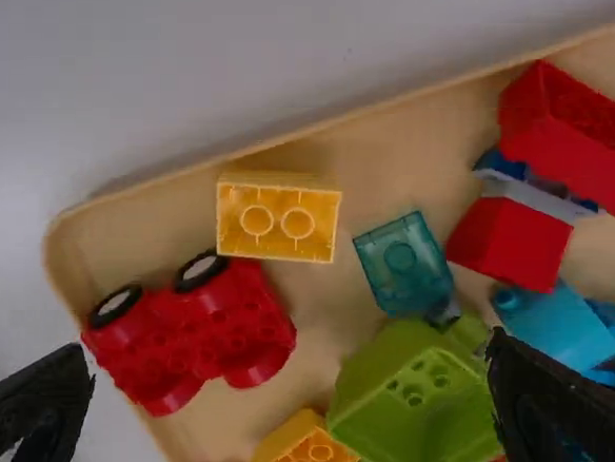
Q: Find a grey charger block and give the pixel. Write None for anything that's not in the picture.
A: None
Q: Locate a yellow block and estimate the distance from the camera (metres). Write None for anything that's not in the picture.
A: (278, 217), 0.165 meters
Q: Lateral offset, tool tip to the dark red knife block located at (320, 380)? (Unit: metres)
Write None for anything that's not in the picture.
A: None
